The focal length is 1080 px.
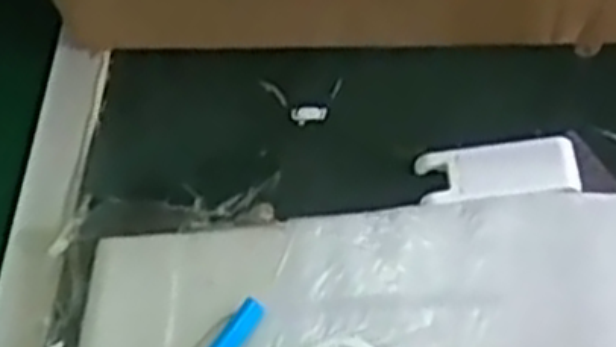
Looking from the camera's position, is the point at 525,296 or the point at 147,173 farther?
the point at 147,173

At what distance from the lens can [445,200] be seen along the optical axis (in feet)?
2.236

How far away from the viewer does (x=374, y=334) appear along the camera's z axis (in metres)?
0.656

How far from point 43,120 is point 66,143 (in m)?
0.026

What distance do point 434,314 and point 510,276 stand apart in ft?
0.192

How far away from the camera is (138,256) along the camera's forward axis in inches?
27.21

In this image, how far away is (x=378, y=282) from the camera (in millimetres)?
662

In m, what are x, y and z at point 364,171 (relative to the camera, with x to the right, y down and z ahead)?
(0.038, -0.001, 0.707)

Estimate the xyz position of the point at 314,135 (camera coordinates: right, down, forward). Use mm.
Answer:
(5, -26, 726)

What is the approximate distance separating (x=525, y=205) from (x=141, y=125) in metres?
0.267

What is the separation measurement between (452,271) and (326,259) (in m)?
0.078

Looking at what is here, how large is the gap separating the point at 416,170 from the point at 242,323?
15.2 cm

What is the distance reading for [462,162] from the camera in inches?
27.20

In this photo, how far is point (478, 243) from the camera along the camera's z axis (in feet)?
2.197

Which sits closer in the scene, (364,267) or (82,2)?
(364,267)

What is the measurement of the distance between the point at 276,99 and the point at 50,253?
18.0cm

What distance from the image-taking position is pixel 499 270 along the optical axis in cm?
66.0

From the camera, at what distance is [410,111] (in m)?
0.711

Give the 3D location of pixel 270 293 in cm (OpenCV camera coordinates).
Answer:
(-2.2, 7.3, 66.3)

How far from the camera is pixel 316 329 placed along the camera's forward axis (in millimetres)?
656
